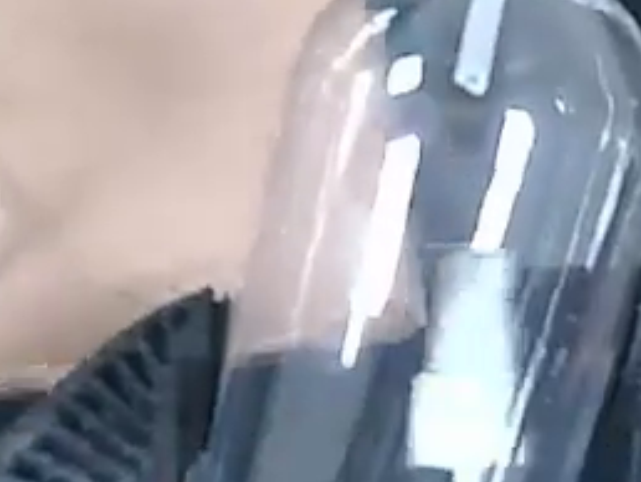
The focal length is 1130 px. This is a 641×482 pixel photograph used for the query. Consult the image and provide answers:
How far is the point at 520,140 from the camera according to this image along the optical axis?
113mm

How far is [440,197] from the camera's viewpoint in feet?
0.373

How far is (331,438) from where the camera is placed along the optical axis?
0.119 meters

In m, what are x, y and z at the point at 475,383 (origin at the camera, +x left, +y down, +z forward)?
(-0.016, 0.015, 0.117)

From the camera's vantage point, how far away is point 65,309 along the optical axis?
23.9cm

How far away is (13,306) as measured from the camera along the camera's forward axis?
0.242 meters

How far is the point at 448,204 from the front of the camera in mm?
114

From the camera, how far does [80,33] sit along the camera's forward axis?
24.9 centimetres

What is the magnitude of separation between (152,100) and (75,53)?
0.021m

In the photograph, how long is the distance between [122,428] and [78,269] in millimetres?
136

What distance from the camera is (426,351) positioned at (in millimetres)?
116

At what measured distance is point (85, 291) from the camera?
239 millimetres

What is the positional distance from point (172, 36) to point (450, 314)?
146 mm

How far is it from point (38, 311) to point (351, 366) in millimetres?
137

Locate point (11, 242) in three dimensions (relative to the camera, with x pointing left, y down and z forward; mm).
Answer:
(65, 0, 244)

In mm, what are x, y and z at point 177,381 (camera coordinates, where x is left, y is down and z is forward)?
(14, 14, 116)
